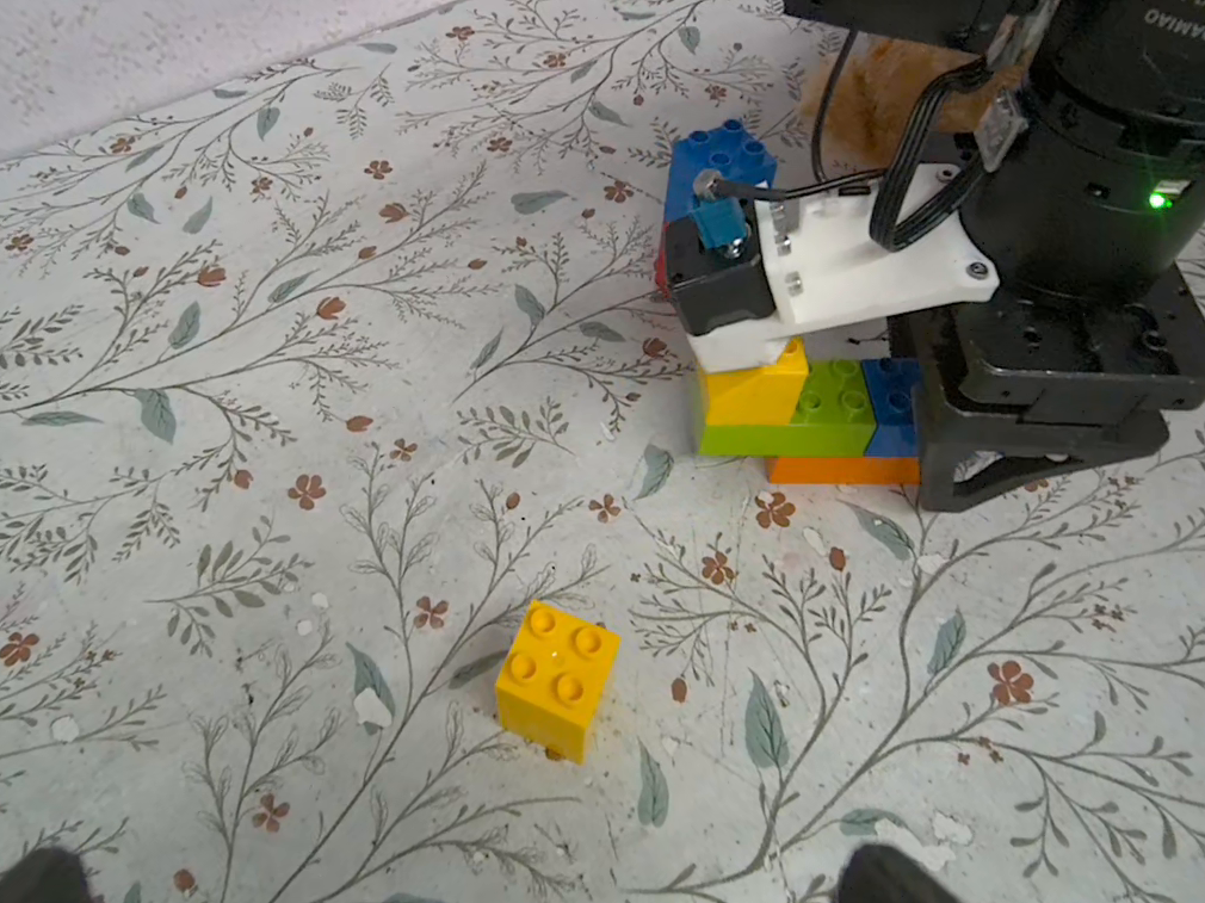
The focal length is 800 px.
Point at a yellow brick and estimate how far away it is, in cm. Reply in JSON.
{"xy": [566, 653], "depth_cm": 26.5}
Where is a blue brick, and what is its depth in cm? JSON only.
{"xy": [891, 378], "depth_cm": 29.9}
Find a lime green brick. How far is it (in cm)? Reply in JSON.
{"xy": [828, 428], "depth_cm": 29.8}
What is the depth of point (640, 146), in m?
0.46
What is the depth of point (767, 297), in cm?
25.4
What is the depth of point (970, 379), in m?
0.24
